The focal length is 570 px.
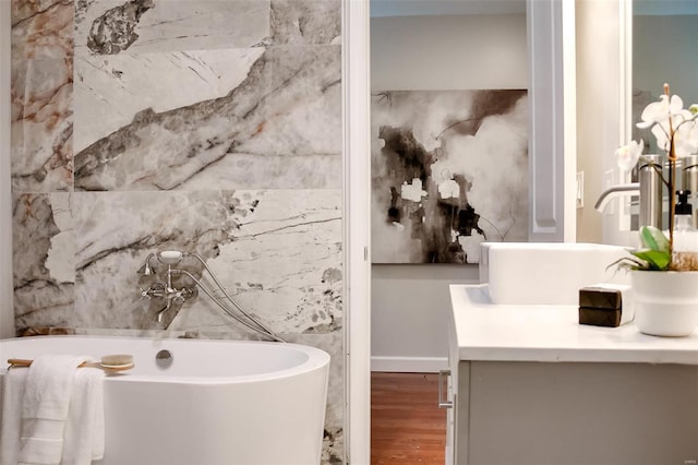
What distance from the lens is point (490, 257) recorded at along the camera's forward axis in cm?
116

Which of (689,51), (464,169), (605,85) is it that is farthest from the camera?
(464,169)

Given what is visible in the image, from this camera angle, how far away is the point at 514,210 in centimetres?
401

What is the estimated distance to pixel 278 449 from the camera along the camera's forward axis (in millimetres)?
1801

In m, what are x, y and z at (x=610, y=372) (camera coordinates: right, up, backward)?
(0.32, -0.17, -0.69)

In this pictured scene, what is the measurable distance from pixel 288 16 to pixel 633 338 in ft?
6.42

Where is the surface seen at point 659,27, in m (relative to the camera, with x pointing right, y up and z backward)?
(0.65, 0.43, -1.20)

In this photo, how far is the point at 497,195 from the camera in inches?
158

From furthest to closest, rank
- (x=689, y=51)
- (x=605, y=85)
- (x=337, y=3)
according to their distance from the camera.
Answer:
1. (x=337, y=3)
2. (x=605, y=85)
3. (x=689, y=51)

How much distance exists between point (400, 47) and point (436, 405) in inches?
97.7

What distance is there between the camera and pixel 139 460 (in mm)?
1735

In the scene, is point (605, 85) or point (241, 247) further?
point (241, 247)

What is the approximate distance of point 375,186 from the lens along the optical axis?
13.5ft

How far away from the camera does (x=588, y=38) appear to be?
187cm

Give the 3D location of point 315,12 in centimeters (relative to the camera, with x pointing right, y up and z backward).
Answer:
(-13, 88, -230)

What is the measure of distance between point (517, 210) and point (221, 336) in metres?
2.44

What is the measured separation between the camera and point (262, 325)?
234cm

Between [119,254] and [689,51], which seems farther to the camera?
[119,254]

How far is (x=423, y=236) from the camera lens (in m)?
4.09

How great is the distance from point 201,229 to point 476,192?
2.27 meters

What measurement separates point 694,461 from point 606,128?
1214mm

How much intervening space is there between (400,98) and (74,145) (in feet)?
7.70
